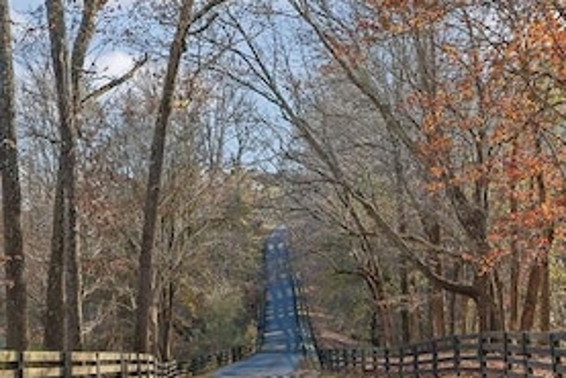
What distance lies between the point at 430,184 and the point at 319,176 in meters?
5.64

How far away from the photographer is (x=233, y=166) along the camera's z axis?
3675 cm

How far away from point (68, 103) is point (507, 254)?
10330 mm

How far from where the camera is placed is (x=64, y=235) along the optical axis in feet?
64.7

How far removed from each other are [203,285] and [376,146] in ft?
78.2

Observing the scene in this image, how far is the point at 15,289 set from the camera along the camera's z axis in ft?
53.0

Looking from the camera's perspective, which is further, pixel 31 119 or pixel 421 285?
pixel 421 285

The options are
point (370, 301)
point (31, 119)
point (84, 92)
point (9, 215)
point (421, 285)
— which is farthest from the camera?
point (370, 301)

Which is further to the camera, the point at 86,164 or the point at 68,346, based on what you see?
the point at 86,164

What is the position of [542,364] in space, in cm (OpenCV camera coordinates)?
(417, 282, 1367)

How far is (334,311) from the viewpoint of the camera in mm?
65276

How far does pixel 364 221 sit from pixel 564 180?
13552 millimetres

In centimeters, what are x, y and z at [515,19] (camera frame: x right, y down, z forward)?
(417, -301, 1581)

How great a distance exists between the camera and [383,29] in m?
19.0

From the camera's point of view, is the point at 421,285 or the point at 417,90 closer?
the point at 417,90

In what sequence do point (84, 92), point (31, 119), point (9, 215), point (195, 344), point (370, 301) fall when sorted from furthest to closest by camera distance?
point (195, 344)
point (370, 301)
point (31, 119)
point (84, 92)
point (9, 215)

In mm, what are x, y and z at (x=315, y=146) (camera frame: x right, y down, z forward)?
(879, -1135, 23492)

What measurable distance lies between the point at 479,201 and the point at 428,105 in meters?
3.32

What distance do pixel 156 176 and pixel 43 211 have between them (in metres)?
19.0

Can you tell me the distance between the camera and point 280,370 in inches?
1826

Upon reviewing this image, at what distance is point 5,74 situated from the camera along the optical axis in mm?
16709

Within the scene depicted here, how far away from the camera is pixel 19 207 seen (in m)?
16.6

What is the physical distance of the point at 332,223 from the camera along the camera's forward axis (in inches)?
1145
